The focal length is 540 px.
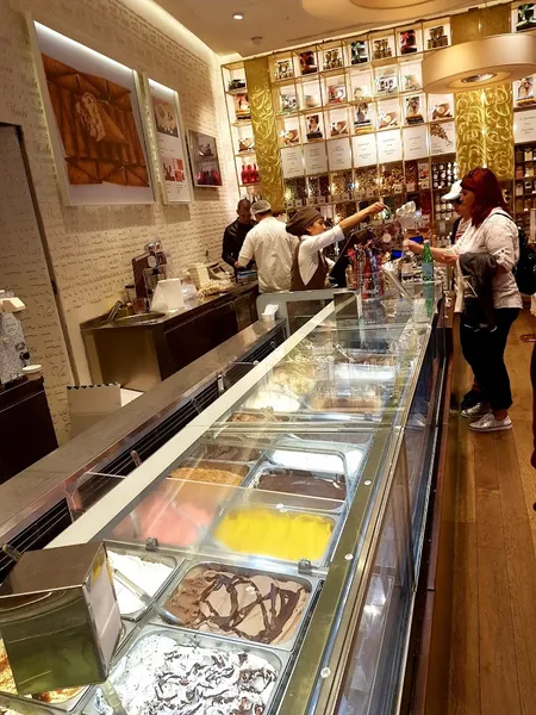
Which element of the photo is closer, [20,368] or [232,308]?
[20,368]

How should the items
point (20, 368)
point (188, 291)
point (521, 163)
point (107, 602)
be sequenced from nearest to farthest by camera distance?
point (107, 602)
point (20, 368)
point (188, 291)
point (521, 163)

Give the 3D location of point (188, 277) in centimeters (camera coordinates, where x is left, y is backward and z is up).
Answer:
(90, -609, 91)

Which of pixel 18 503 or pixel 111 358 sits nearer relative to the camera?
pixel 18 503

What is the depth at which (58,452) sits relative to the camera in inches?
61.4

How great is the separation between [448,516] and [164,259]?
403cm

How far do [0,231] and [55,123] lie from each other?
3.21ft

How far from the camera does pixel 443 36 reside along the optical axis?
7.13m

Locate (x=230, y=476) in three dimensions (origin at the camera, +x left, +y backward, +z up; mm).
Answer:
(106, -1518, -334)

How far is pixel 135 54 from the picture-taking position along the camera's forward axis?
17.9ft

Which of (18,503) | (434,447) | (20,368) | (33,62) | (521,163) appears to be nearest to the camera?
(18,503)

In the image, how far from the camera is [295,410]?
183cm

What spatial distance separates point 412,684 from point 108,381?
12.0 ft

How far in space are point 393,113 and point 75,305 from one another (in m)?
5.38

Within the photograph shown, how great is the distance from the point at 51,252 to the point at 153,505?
3.35 meters

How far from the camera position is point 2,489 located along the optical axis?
1.38 meters

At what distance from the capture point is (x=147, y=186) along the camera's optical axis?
5484 millimetres

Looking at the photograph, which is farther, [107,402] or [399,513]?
[107,402]

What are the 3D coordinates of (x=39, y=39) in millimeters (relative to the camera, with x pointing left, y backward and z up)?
(1716, -4051, 2389)

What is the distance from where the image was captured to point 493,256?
3240 millimetres

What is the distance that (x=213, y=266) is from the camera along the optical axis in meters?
6.62

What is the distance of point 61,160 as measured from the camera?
4211 mm

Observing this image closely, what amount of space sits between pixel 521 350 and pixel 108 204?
425 cm
